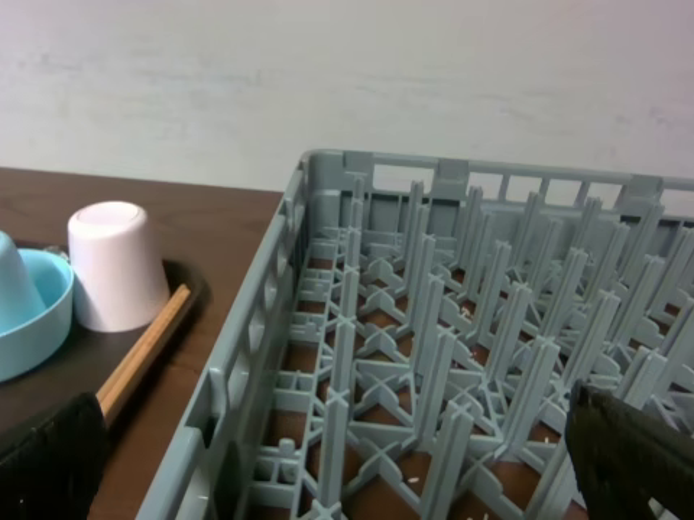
The overall length of the cup at column 122, row 288 works out to 4 inches.
Measured from the camera, the cup at column 122, row 288 is 14 inches away.
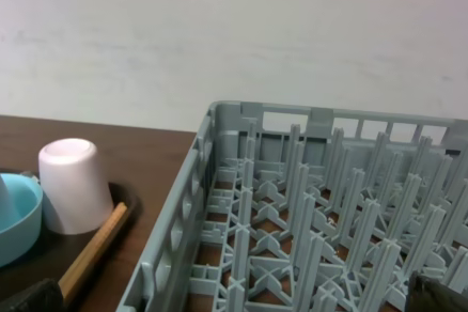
Measured from the camera, the cup at column 77, row 199 is 14 inches away.
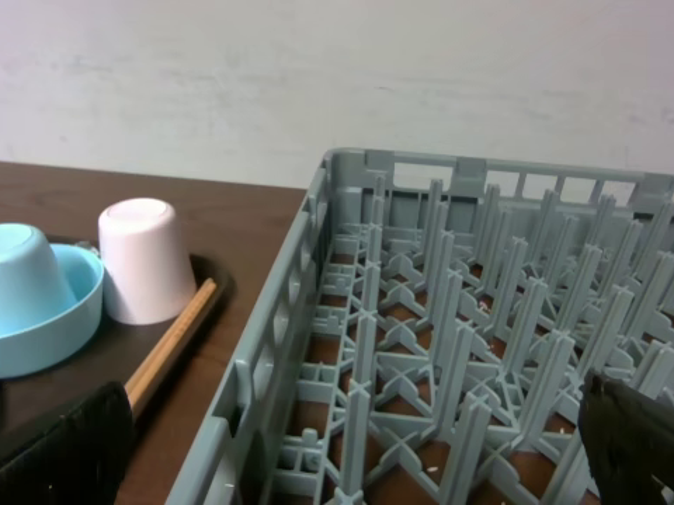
Measured from the camera, the cup at column 150, row 285 is 14 inches away.
